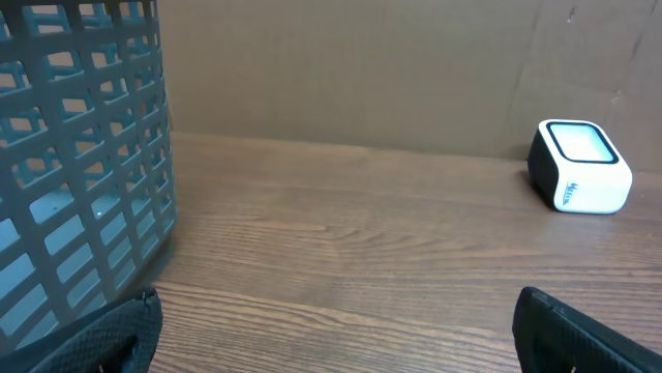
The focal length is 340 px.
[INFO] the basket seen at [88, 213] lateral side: Left
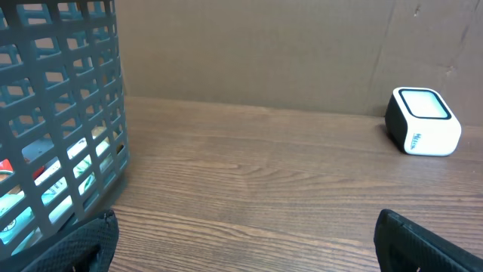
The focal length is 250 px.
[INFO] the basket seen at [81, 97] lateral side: Left
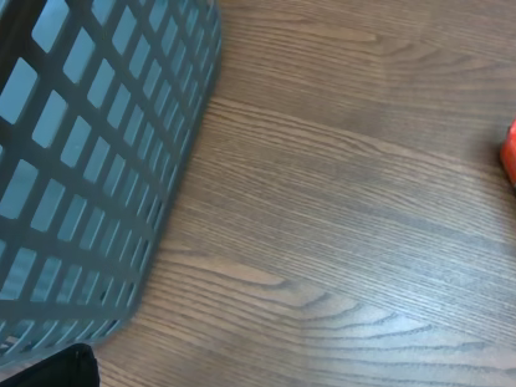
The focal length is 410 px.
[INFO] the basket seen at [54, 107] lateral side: Left
